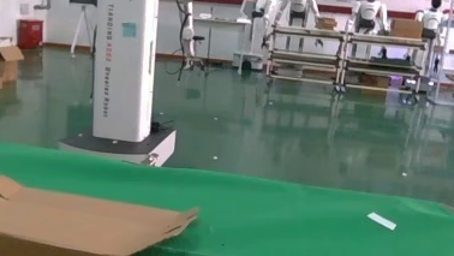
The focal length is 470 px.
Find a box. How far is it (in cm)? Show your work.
Position in the image: (405, 29)
Edge pixels: (392, 27), (422, 30)
Size in pixels = sqrt((422 - 392)**2 + (30 - 27)**2) = 30 px
True size ~ 34.1 cm
Depth = focal length * true size / size in pixels = 470 * 34.1 / 30 = 534.2 cm
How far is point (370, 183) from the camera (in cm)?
304.3
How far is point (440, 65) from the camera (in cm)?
558.8
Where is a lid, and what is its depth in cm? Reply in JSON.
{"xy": [71, 221], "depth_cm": 57.3}
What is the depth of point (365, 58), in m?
5.77
